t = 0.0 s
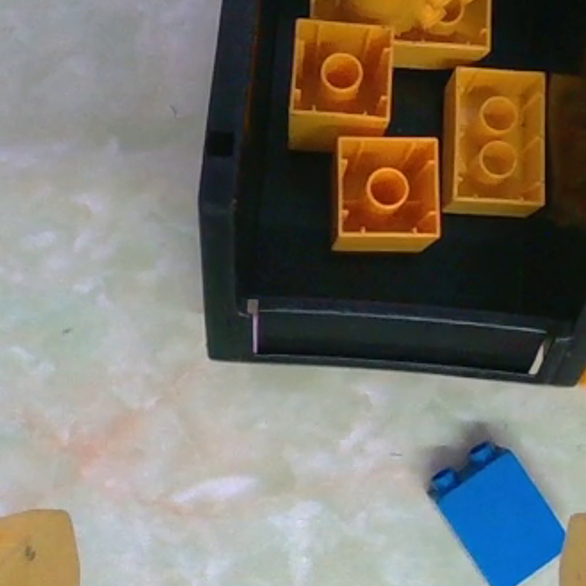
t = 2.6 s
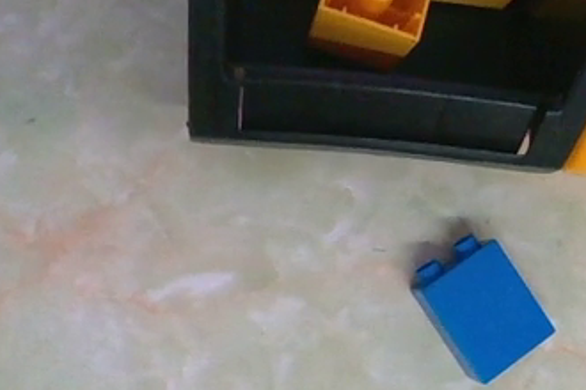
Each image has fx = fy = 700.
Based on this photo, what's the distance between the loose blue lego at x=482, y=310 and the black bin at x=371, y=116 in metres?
0.077 m.
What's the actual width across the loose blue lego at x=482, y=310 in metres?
0.034 m.
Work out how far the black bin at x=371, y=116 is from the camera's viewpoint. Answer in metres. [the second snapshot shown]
0.211 m.
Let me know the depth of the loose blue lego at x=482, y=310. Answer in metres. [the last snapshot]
0.234 m.
